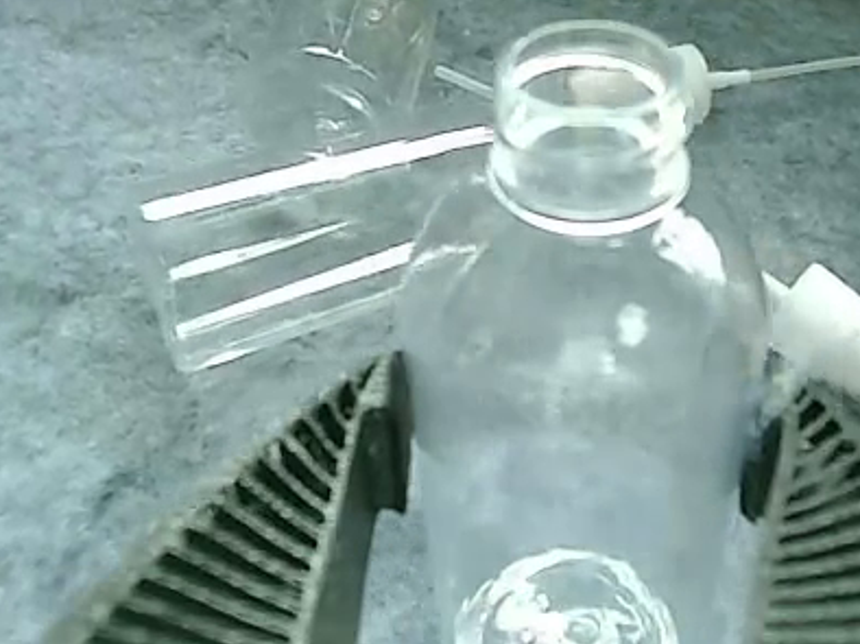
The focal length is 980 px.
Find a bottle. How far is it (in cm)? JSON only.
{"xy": [583, 326], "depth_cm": 10.4}
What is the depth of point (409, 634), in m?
0.19
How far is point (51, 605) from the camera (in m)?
0.18
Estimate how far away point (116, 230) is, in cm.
24.4
